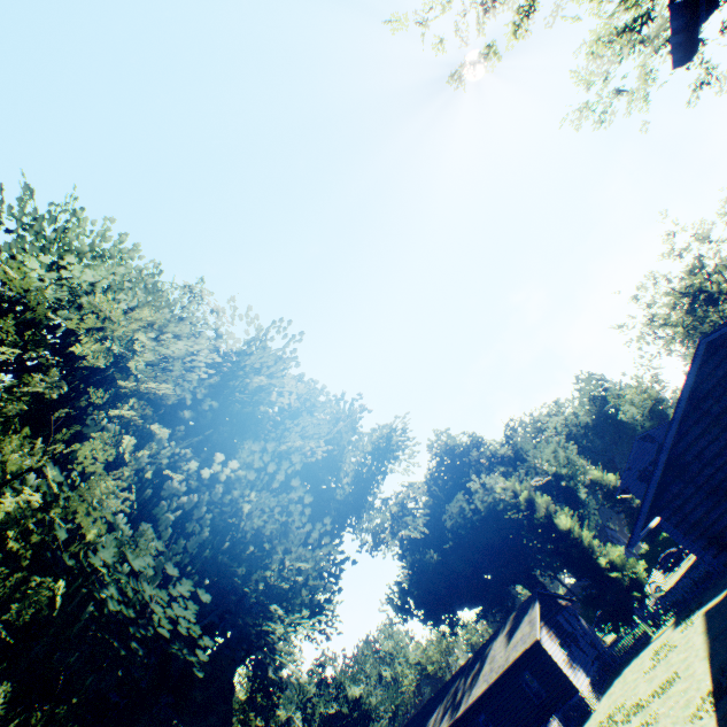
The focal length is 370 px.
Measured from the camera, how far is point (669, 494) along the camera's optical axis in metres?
11.3

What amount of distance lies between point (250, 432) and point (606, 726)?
26.0 m

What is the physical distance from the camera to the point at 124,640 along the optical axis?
13.6m

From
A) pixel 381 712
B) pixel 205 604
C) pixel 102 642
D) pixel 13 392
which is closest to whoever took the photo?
pixel 13 392

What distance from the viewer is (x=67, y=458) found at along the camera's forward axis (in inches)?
576

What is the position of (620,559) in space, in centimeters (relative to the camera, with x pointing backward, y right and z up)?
(-3107, 2168, -1652)

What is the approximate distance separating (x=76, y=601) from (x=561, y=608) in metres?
36.5

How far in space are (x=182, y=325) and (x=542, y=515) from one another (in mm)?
35607

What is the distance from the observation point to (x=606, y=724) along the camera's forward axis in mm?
19559

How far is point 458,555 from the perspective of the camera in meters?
41.8

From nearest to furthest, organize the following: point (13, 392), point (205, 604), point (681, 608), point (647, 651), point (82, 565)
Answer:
1. point (13, 392)
2. point (82, 565)
3. point (205, 604)
4. point (647, 651)
5. point (681, 608)

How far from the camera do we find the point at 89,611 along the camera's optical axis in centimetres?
1046

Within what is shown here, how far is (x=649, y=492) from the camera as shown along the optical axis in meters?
11.2

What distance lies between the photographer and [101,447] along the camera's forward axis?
9.85 meters

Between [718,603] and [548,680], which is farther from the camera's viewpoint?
[548,680]

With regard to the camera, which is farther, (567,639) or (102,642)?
(567,639)

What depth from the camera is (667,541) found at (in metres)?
55.5

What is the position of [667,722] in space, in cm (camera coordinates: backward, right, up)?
(-1420, 1171, -1382)

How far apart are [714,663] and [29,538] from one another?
24251mm

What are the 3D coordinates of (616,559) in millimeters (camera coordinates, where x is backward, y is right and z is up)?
(-31412, 21531, -16705)

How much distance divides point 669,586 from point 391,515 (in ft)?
101

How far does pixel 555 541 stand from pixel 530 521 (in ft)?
8.63

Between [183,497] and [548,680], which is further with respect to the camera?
[548,680]
